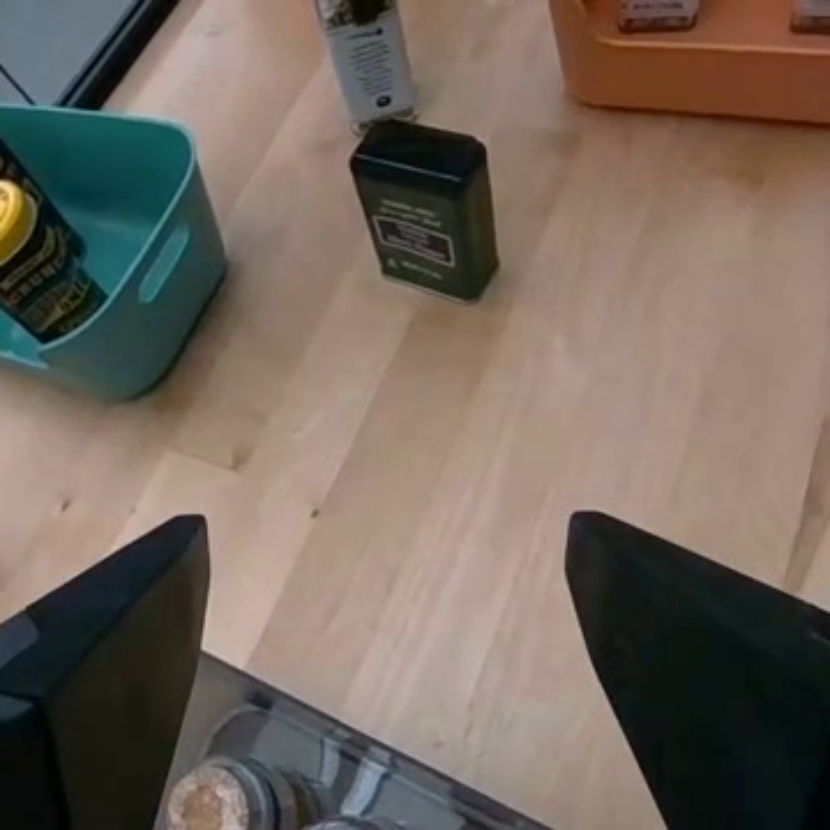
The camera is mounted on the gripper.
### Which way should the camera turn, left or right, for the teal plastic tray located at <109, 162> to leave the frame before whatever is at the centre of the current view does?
right

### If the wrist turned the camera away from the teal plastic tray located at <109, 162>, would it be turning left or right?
right

